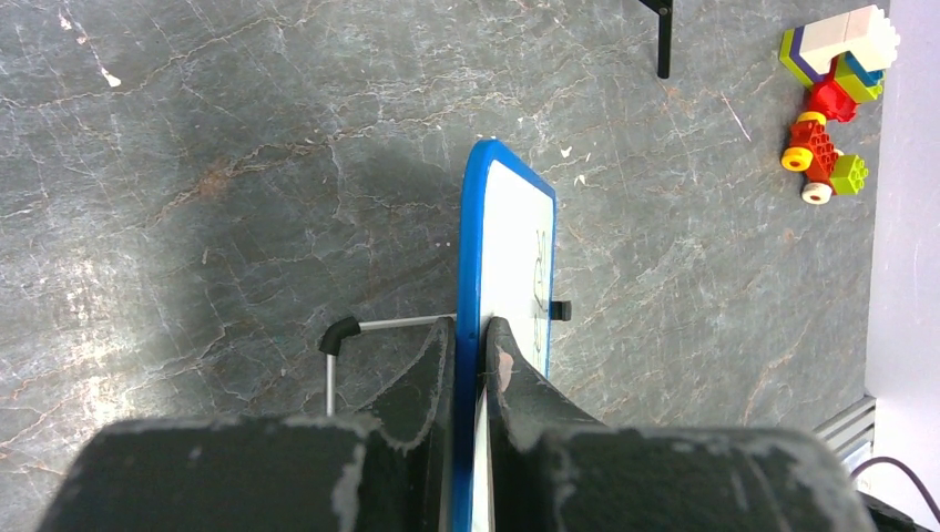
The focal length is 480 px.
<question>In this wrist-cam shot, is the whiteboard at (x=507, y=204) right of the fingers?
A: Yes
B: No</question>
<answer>A</answer>
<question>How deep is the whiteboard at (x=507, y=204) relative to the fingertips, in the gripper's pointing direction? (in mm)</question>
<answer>28 mm</answer>
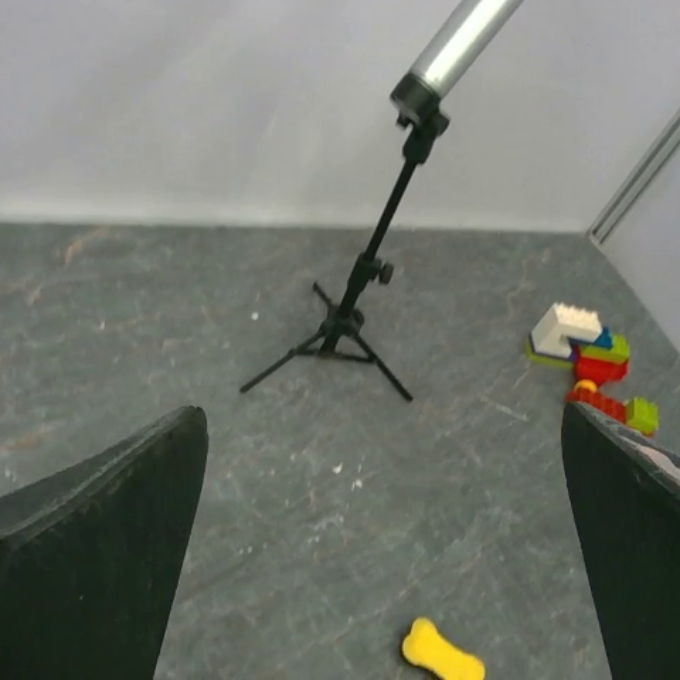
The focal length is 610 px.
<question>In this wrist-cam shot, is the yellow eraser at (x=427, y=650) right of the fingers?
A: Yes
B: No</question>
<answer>A</answer>
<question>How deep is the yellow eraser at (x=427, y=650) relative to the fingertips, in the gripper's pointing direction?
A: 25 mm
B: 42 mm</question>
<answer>B</answer>
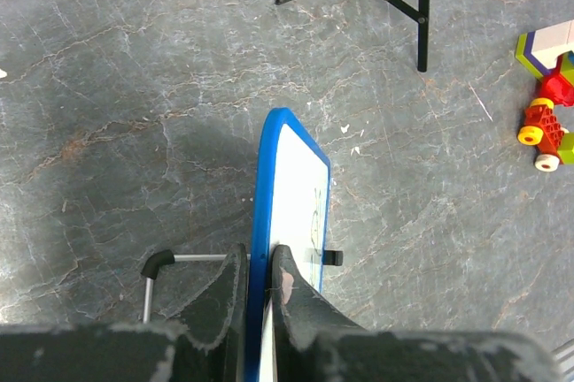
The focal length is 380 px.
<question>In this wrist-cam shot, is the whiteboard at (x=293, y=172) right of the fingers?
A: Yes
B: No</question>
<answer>A</answer>
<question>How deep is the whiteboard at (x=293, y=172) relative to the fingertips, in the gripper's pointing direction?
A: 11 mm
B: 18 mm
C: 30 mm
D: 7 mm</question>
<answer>C</answer>
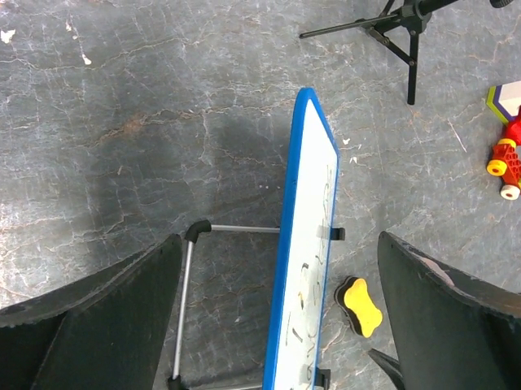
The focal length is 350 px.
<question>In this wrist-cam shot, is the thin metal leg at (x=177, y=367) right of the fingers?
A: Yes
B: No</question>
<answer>B</answer>
